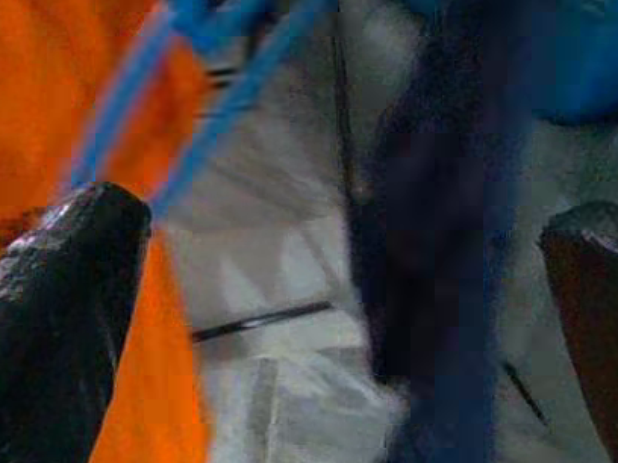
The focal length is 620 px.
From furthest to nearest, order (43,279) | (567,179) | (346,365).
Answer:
(346,365), (567,179), (43,279)

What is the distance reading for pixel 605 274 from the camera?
83mm

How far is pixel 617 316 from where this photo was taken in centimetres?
8.1

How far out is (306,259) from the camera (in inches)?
44.20

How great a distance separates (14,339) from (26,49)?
28.4cm

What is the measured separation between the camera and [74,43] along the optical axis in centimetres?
31.9

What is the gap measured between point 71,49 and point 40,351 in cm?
29.5

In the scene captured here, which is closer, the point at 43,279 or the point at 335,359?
the point at 43,279

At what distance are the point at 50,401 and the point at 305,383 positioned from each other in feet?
2.983

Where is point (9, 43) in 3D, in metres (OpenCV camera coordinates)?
(-0.151, -0.095, 0.295)

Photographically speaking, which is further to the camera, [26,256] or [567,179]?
[567,179]

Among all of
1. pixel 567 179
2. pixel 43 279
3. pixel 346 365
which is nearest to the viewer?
pixel 43 279

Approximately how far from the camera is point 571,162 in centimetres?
67.9

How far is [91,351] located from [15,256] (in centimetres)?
1.5

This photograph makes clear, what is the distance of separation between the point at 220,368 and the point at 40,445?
0.924 metres

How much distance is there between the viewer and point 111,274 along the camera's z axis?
3.14 inches

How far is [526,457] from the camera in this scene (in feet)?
2.902

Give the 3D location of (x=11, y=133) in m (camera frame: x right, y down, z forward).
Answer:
(-0.151, -0.050, 0.301)

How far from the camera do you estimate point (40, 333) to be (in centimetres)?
6.4

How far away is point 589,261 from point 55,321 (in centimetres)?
7.1

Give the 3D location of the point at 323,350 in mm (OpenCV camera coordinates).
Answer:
(23, 190, 990)

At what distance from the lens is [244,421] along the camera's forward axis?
2.973ft
